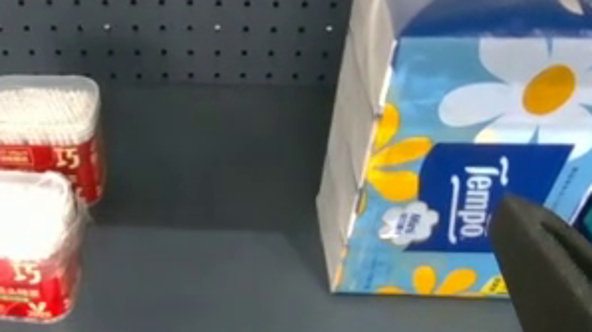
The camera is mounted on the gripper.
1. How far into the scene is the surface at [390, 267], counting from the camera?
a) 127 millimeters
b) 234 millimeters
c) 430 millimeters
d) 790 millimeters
c)
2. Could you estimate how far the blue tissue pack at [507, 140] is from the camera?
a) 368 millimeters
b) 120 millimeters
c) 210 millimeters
a)
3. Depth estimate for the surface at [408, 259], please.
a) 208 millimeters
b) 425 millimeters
b)
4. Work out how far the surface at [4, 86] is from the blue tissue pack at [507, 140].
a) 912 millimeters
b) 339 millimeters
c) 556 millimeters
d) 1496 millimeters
b)
